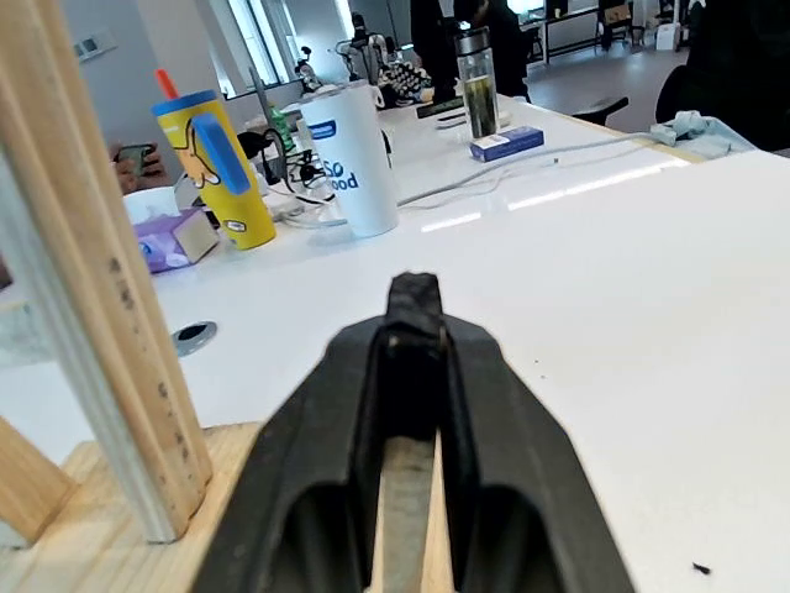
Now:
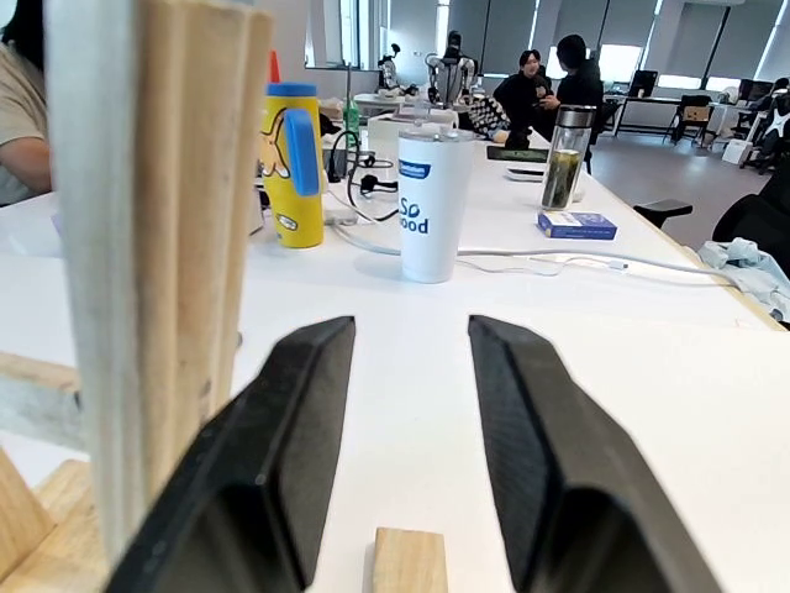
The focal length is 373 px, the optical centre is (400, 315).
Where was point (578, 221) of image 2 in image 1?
[506, 138]
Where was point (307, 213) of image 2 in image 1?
[250, 210]
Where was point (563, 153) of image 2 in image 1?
[474, 82]
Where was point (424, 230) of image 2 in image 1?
[353, 184]
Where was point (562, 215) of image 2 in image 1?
[490, 138]
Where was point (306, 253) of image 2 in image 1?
[263, 249]
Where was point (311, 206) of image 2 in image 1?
[251, 203]
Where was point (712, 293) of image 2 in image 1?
[639, 155]
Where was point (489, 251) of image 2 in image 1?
[429, 191]
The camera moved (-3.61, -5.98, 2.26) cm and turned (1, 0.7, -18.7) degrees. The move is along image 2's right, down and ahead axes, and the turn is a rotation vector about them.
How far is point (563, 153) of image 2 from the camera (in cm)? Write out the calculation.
Match in image 1: (474, 82)
Lens distortion: small
Without the rotation = (474, 82) rotated by (-1, -0.7, 18.7) degrees = (537, 126)
Shift in y = 126 - 153 = -27 px
Pixels from centre = 126 - 315 = -189 px
Depth = (focal length * move down - pixels from centre * move ahead) / shift = (373 * (-5.98) - (-189) * 2.26) / (-27) = (-2230.54 - (-427.14)) / (-27) = -1803.4 / (-27) = 66.8 cm
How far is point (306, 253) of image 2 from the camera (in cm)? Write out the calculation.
Match in image 1: (263, 249)
Lens distortion: small
Without the rotation = (263, 249) rotated by (-1, -0.7, 18.7) degrees = (286, 214)
Shift in y = 214 - 253 = -39 px
Pixels from centre = 214 - 315 = -101 px
Depth = (focal length * move down - pixels from centre * move ahead) / shift = (373 * (-5.98) - (-101) * 2.26) / (-39) = (-2230.54 - (-228.26)) / (-39) = -2002.28 / (-39) = 51.3 cm
